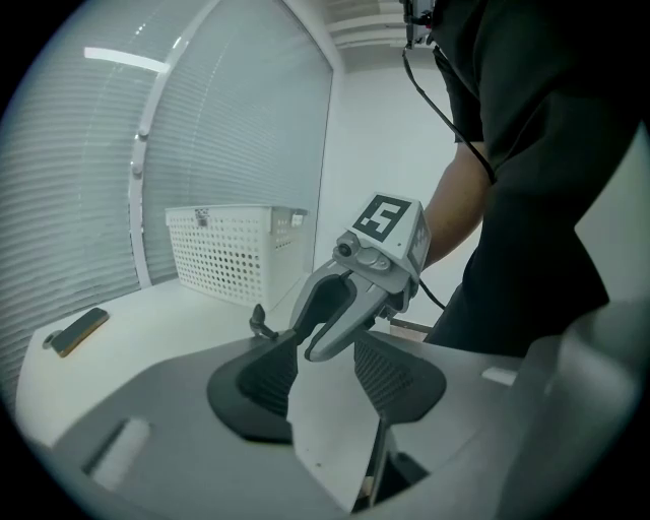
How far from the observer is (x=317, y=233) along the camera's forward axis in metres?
1.29

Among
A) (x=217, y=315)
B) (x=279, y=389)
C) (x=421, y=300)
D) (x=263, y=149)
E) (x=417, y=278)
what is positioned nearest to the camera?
(x=279, y=389)

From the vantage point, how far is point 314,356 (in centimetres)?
13.1

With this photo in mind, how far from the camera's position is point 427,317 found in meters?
1.24

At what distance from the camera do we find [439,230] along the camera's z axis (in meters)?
0.20

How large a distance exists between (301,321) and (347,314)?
54 millimetres

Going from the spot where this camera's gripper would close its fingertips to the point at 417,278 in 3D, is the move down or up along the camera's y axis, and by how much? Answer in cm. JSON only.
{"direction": "up", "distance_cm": 3.1}

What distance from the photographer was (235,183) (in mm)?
535

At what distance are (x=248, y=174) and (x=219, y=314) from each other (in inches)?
23.09

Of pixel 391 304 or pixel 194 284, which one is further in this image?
pixel 194 284

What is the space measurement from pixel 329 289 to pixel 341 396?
138mm

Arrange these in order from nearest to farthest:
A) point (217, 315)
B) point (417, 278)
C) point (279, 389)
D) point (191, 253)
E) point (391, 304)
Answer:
1. point (279, 389)
2. point (417, 278)
3. point (391, 304)
4. point (217, 315)
5. point (191, 253)

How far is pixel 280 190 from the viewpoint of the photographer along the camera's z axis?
0.79 meters

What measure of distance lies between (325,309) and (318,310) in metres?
0.01

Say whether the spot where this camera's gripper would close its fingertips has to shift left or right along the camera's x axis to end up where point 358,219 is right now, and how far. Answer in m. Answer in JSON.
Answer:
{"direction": "right", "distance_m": 0.030}

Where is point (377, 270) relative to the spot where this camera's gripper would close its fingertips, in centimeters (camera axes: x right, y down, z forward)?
(4.5, -4.0, 4.3)

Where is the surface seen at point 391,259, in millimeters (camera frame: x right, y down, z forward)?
(67, 1, 148)

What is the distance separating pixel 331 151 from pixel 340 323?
1.32 meters

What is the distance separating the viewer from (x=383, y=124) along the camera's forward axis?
3.089ft

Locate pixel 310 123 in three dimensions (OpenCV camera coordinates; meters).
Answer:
(-0.106, -0.930, 0.850)

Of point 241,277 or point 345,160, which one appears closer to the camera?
point 241,277

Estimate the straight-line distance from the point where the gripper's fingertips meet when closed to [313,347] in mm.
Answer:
46

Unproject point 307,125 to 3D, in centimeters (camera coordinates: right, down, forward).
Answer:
(-12.4, -89.1, 83.2)

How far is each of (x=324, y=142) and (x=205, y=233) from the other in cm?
121.8

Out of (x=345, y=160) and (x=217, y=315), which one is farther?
(x=345, y=160)

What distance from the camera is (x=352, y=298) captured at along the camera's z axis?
0.503ft

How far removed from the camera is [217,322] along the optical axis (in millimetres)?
248
